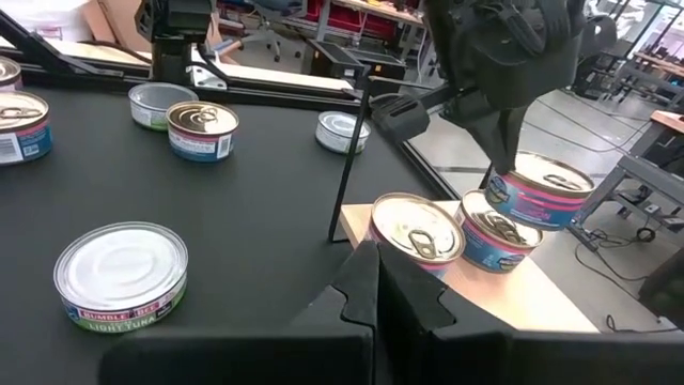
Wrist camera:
Find the distance between the tin and the camera. No need to be exact. Don't use digits. Answer: two hundred eighty-nine millimetres
In the real world, how wide is the tin? No need to be exact. Don't use digits. Answer: sixty-nine millimetres
